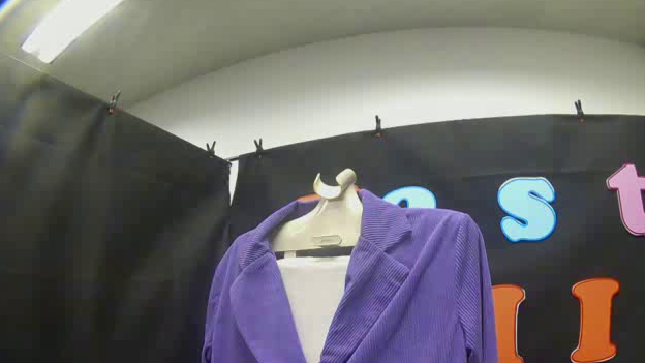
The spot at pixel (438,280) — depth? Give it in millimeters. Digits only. 385
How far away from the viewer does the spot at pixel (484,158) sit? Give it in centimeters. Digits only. 113.3
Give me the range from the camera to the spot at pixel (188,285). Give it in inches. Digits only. 45.1
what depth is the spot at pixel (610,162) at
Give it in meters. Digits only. 0.895
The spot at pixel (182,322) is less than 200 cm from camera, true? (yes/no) Yes
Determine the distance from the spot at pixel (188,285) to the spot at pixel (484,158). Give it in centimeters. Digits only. 121.0
